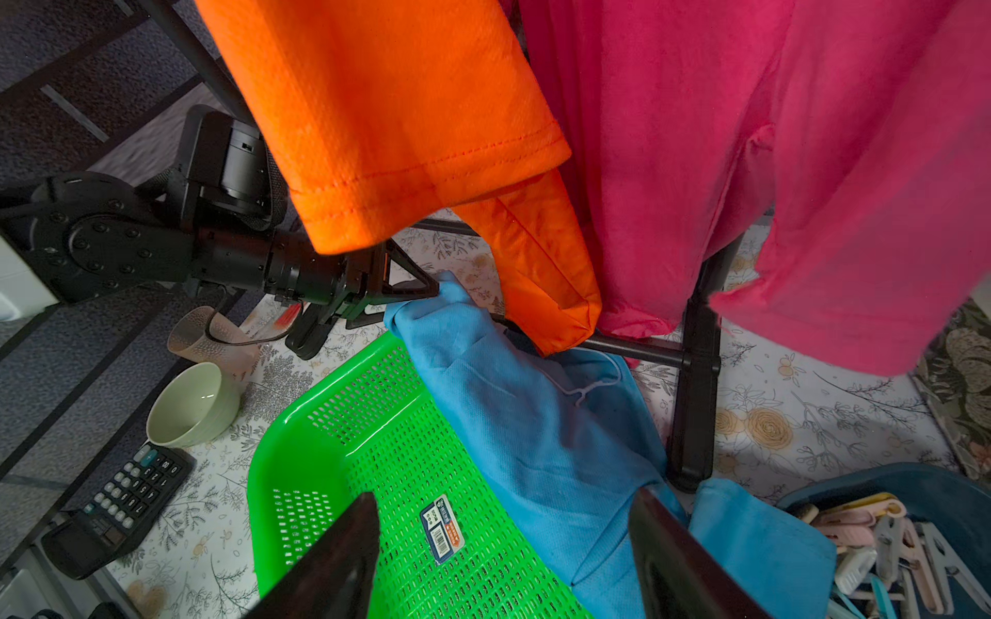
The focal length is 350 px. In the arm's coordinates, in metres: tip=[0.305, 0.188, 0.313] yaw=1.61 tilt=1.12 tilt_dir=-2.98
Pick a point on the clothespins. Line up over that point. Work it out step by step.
Clothespins: pixel (884, 540)
Spot straight below the gripper: (572, 559)
Offset right in the picture ≈ 0.237 m
Offset up in the picture ≈ 0.014 m
Picture right, in the arm's axes = (cos(yaw), sin(yaw)) = (cos(1.61), sin(1.61)) = (-0.039, 0.999)
Picture up, in the arm's axes = (-sin(yaw), cos(yaw)) = (-0.999, -0.039)
Move = offset right × picture right + offset up × picture up = 0.237 × (-0.039, 0.999) + 0.014 × (-0.999, -0.039) = (-0.023, 0.236) m
Goal = tip + move = (0.305, 0.188) + (-0.023, 0.236) = (0.282, 0.424) m
Distance to move = √((-0.023)² + 0.236²) = 0.237 m
Lined up before moving (within 0.02 m)? 0.237 ≥ 0.02, so no
